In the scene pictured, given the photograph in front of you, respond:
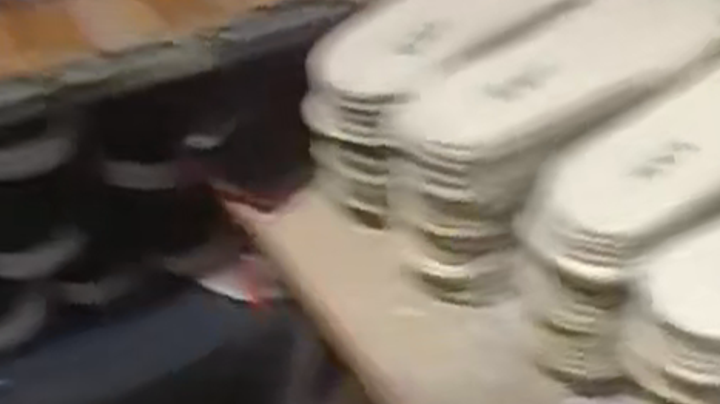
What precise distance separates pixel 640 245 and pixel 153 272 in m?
0.486

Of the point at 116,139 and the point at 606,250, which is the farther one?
the point at 116,139

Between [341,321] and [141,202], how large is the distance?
288 mm

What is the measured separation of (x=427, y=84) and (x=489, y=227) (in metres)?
0.084

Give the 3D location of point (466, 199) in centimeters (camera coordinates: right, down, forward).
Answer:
(5.6, -0.1, 62.0)

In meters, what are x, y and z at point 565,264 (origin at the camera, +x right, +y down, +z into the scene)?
(0.098, 0.030, 0.562)

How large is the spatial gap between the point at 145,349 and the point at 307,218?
25.1cm

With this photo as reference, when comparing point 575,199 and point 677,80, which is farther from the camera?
point 677,80

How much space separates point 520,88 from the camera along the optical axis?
2.094 feet

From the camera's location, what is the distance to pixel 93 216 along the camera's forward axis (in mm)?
909

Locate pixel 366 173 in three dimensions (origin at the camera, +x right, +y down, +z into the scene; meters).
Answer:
(0.004, -0.016, 0.677)

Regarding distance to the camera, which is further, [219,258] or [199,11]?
[219,258]

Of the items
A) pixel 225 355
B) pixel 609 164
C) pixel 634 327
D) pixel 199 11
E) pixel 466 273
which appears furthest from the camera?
pixel 225 355

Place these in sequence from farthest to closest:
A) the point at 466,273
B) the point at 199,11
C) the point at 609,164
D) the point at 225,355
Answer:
the point at 225,355 → the point at 199,11 → the point at 466,273 → the point at 609,164

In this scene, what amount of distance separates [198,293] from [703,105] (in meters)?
0.461

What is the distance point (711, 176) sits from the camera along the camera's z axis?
59.2cm

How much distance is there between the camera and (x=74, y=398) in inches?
35.42

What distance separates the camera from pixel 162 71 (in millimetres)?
713

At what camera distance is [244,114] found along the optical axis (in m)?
0.786

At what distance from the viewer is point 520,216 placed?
596 mm

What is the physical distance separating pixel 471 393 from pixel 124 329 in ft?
1.271

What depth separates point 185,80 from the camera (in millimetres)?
740

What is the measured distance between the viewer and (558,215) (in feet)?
1.899
